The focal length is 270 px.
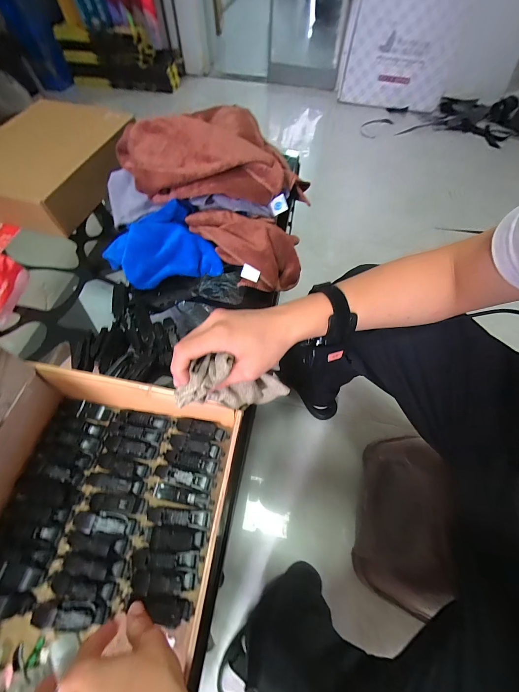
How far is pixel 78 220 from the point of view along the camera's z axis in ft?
2.716

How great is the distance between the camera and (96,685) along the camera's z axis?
19.3cm

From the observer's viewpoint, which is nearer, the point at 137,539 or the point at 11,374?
the point at 11,374

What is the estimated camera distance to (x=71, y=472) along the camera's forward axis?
36.4 centimetres

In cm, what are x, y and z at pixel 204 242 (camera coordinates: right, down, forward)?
(-10.1, -18.9, 50.1)

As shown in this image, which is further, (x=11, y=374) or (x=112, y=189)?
(x=112, y=189)

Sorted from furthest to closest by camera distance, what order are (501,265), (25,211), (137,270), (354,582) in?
(354,582), (25,211), (137,270), (501,265)

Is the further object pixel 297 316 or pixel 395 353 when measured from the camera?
pixel 395 353

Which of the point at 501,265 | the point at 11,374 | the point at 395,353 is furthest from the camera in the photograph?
the point at 395,353

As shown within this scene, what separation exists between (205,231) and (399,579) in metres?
0.741

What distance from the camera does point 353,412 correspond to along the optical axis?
2.789 feet

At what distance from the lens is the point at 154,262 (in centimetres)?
48.6

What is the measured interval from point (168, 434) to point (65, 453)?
0.426 feet

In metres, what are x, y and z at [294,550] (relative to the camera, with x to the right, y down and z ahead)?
(0.088, 0.520, 0.696)

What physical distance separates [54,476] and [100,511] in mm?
79

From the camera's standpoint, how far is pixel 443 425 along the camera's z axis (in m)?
0.409

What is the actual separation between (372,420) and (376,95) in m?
2.545

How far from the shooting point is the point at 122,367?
0.431m

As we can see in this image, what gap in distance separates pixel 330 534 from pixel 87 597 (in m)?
0.602

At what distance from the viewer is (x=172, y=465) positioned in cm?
35.4

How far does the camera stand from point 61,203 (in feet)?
2.543

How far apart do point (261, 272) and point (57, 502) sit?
17.49 inches

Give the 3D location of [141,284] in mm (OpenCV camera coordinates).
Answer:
(-214, -112, 494)
